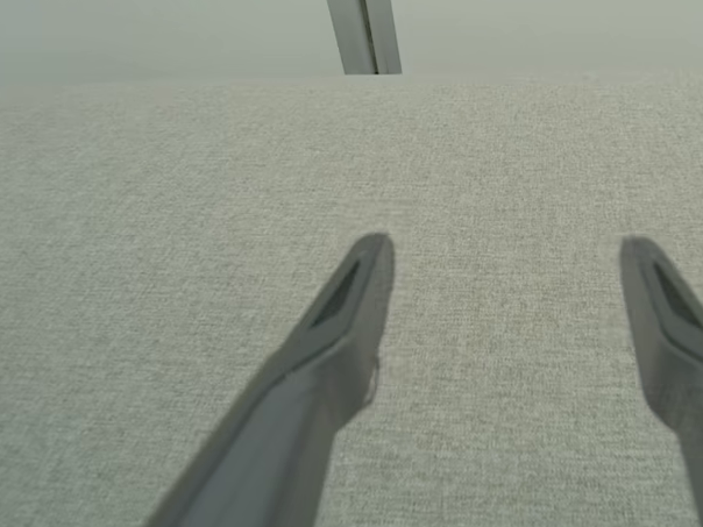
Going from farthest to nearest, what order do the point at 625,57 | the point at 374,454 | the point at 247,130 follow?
the point at 625,57 → the point at 247,130 → the point at 374,454

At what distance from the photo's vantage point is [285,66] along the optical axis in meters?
0.772

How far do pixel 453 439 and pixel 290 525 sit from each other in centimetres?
13.0

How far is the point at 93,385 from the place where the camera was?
0.789 ft

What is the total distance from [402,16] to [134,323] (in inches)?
21.83

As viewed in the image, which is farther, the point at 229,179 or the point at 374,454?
the point at 229,179

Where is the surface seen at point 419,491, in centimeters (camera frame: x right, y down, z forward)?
(2.1, 6.9, 18.2)

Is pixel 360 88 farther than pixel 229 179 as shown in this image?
Yes

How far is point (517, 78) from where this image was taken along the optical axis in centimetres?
38.6

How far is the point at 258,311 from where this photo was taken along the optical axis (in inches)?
9.78

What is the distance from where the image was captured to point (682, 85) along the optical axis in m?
0.343

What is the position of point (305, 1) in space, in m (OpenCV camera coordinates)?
(-0.058, -0.320, 0.705)

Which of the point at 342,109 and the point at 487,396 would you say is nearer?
the point at 487,396

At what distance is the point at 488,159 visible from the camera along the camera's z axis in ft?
0.979

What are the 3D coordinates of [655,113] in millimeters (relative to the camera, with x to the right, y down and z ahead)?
(182, -90, 312)

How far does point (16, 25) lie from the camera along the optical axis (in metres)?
0.831

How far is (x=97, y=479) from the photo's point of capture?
21.3 cm

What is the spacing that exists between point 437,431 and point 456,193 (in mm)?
126

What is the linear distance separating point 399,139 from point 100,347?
179mm

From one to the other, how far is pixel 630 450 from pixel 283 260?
0.162 metres

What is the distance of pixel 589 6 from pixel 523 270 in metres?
0.527

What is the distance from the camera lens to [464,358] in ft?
0.688

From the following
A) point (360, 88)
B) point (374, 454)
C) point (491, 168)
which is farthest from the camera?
point (360, 88)
